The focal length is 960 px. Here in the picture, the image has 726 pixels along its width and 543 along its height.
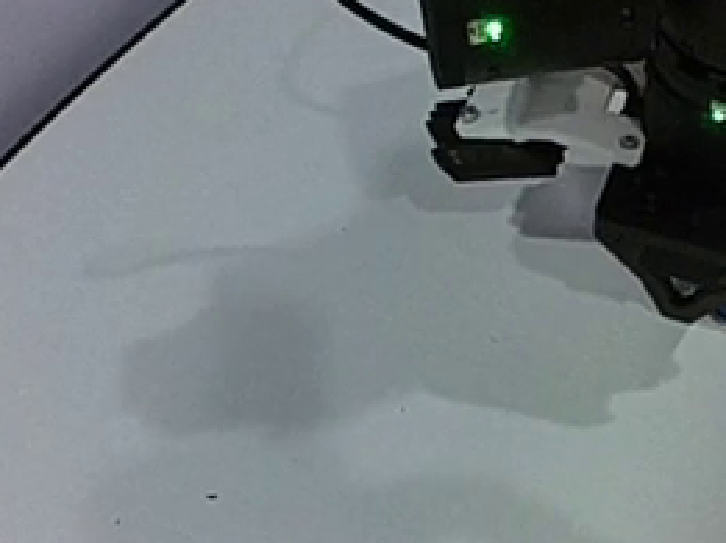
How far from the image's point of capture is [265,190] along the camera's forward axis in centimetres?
51.1

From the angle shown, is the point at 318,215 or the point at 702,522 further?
the point at 318,215

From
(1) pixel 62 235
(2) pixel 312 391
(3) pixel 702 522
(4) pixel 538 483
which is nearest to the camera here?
(3) pixel 702 522

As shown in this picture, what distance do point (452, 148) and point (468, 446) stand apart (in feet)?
0.381

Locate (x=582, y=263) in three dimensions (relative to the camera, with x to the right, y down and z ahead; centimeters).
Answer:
(9.9, -0.4, 42.4)

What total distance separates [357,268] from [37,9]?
332 mm

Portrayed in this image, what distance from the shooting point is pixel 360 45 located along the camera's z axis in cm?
59.3

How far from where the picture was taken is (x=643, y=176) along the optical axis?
307mm

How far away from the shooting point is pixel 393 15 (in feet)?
1.989

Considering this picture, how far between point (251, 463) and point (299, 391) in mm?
40

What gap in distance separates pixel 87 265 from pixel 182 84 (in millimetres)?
159

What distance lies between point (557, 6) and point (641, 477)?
0.190 metres

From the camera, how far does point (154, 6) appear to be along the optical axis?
2.328 feet

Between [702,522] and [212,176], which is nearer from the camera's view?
[702,522]

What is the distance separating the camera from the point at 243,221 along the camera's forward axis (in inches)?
19.57

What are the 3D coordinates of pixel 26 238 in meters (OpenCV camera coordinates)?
(-0.196, -0.021, 0.535)

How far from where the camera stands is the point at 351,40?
598 millimetres

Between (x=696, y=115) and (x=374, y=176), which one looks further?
(x=374, y=176)

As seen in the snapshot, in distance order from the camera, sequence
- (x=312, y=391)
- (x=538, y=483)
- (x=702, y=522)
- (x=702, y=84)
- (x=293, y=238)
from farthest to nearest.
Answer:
(x=293, y=238) > (x=312, y=391) > (x=538, y=483) > (x=702, y=522) > (x=702, y=84)

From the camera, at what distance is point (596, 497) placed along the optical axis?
341mm

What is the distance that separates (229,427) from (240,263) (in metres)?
0.100

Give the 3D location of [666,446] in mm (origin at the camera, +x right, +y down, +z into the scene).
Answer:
(116, 67, 349)

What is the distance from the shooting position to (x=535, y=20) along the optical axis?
234 millimetres
